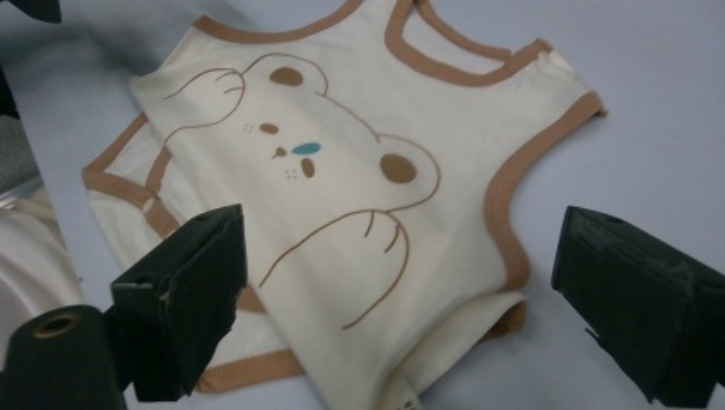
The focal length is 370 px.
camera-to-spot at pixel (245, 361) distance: 15.8 cm
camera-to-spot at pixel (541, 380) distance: 14.2 cm
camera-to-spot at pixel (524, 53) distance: 24.8 cm
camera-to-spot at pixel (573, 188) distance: 18.7 cm
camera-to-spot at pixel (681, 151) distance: 19.3 cm
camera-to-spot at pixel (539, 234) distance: 17.5 cm
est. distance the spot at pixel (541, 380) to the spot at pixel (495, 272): 4.6 cm
